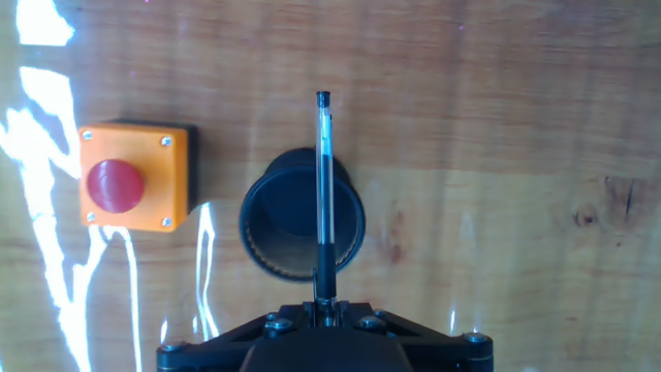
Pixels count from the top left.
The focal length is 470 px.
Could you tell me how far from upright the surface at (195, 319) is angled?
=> 90°
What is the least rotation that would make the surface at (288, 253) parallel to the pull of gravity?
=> 4°
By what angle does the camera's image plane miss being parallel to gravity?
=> 76°
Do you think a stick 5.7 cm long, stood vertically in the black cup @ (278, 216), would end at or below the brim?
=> Yep
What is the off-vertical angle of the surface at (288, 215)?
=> 89°
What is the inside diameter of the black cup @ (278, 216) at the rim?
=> 7.9 cm
